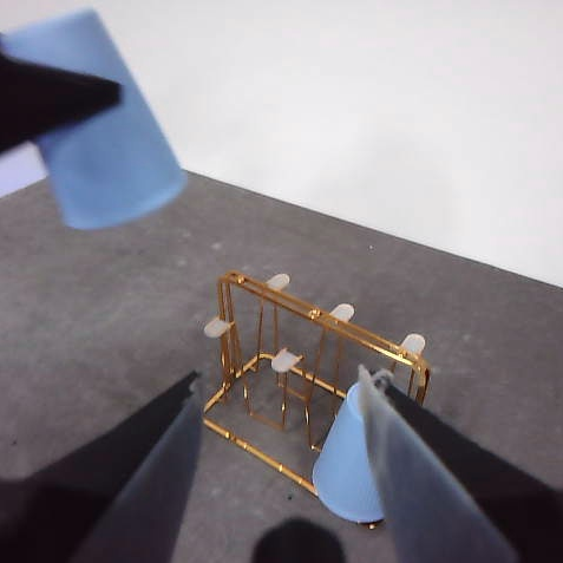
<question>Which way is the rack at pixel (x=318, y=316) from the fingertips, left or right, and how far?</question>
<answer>right: 1.0 inches</answer>
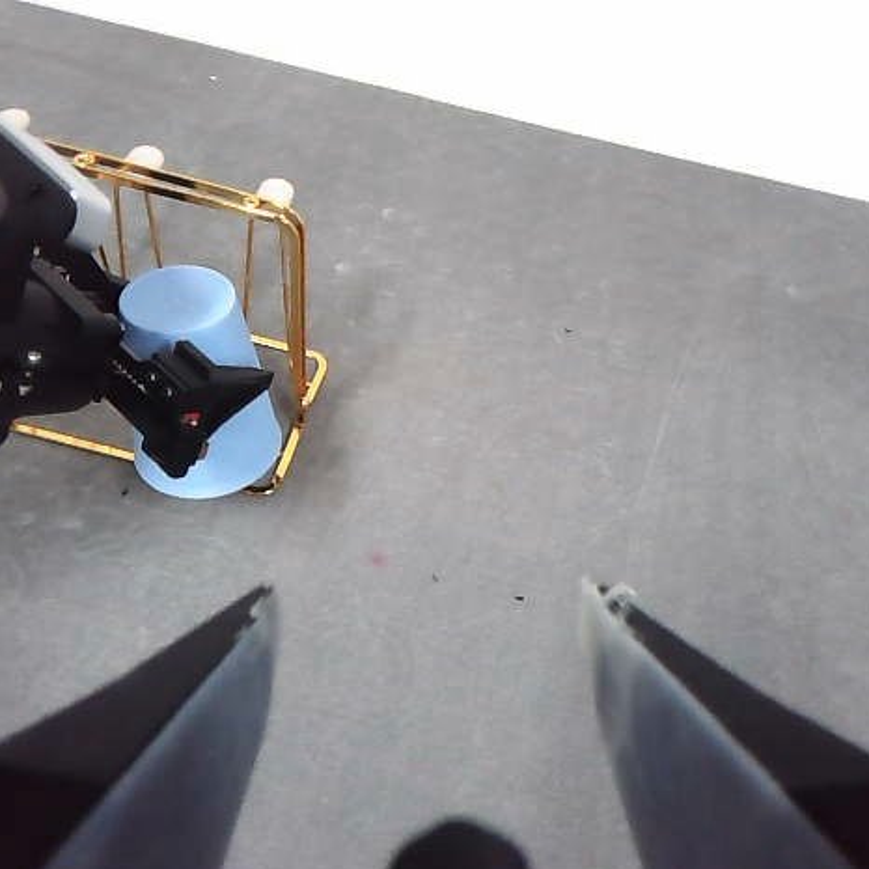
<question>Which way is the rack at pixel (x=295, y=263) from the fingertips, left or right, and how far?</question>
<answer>left: 3.1 inches</answer>
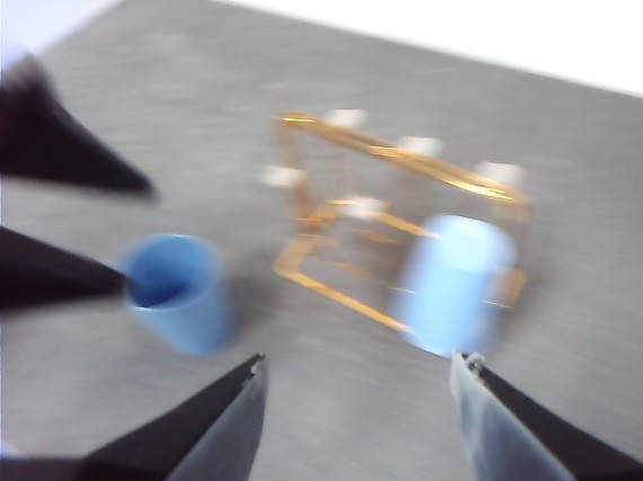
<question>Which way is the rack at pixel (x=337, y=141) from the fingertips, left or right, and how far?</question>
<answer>left: 1.1 inches</answer>
